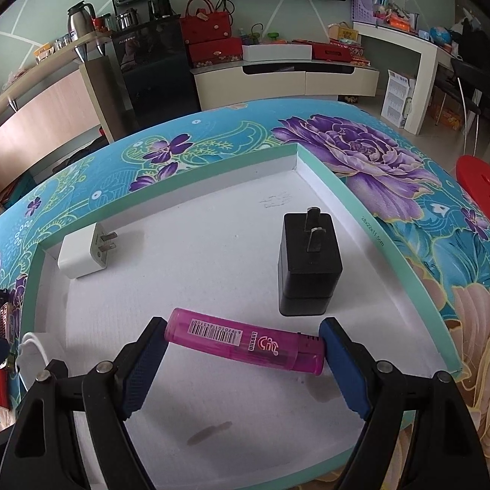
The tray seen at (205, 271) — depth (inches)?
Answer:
Somewhere near 6.5 in.
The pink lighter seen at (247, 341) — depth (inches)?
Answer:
Somewhere near 4.1 in.
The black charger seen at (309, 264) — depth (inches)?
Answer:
Somewhere near 4.0 in.
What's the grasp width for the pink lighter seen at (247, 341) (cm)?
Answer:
I'd put it at 1.9 cm.
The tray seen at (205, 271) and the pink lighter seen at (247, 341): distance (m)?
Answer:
0.074 m or so.
